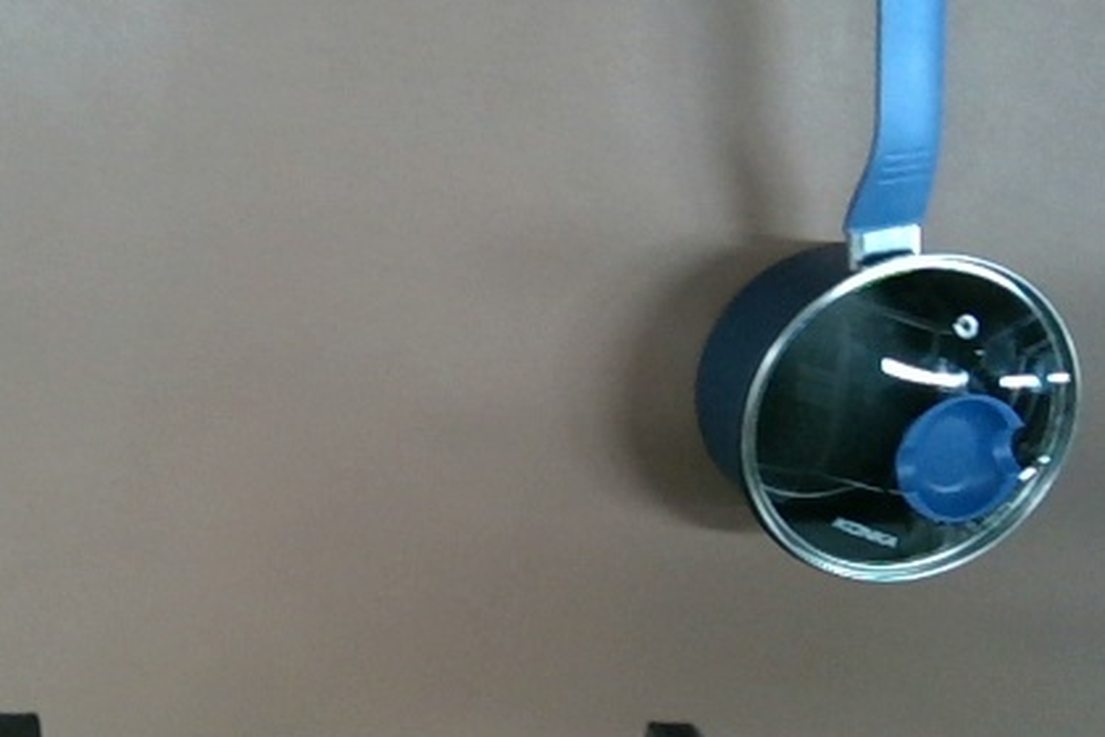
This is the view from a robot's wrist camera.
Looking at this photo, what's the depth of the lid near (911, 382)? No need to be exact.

Maybe 52 cm.

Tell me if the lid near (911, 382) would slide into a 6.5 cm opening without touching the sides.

No

